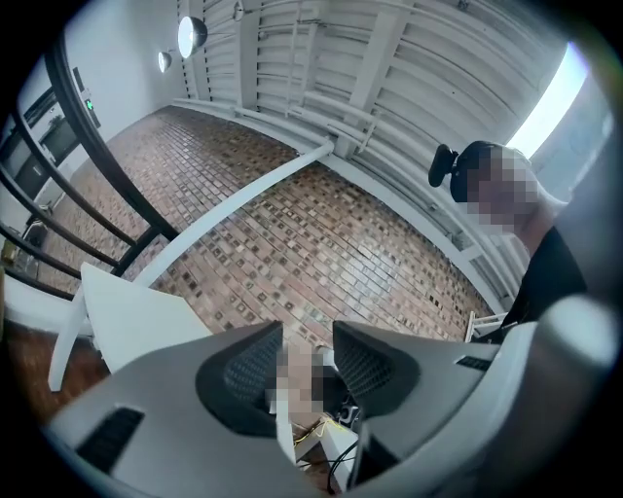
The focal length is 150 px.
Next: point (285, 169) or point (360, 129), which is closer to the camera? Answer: point (285, 169)
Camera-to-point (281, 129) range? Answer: approximately 176 centimetres
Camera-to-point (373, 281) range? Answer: approximately 100 centimetres
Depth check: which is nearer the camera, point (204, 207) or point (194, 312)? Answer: point (194, 312)
